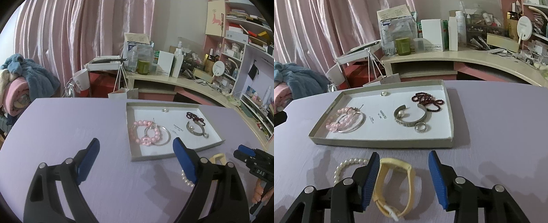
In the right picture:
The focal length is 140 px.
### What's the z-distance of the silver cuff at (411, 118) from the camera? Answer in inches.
10.9 in from the camera.

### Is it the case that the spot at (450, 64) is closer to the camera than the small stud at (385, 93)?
No.

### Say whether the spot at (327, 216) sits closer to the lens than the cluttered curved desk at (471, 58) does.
Yes.

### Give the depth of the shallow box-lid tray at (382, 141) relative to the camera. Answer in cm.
Its depth is about 21.0 cm.

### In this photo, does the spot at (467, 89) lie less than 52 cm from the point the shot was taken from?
Yes.

